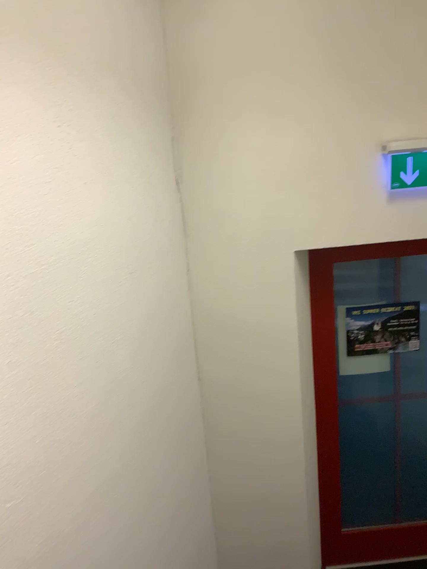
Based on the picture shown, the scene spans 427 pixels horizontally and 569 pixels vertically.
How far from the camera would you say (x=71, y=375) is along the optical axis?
1.45 metres

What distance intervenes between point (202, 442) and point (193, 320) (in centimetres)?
65

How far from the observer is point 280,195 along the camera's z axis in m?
2.18

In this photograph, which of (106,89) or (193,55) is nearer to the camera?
(106,89)

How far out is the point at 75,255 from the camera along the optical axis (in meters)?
1.48

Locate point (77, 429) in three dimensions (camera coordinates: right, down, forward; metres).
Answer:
(-0.42, 0.47, 1.47)

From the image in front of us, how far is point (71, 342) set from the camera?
145 cm

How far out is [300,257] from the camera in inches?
96.8

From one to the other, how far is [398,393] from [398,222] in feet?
3.75

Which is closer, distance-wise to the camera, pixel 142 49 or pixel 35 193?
pixel 35 193

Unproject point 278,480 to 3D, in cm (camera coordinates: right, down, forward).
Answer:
(34, 106, 247)

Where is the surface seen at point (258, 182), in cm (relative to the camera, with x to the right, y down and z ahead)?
(21, -44, 217)

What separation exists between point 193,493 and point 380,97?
6.76ft

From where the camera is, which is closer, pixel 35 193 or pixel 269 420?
pixel 35 193

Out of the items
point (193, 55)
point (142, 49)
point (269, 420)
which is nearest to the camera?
point (142, 49)

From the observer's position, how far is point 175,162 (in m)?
2.13

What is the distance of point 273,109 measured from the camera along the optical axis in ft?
6.90

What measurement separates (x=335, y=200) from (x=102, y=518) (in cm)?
162

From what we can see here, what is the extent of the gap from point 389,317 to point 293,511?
1179 mm

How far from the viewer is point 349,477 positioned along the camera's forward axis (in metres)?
3.06

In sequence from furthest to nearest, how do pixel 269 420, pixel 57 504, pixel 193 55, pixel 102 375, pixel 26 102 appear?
pixel 269 420, pixel 193 55, pixel 102 375, pixel 57 504, pixel 26 102

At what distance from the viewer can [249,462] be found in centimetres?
246

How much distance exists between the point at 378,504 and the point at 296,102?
2.53 m
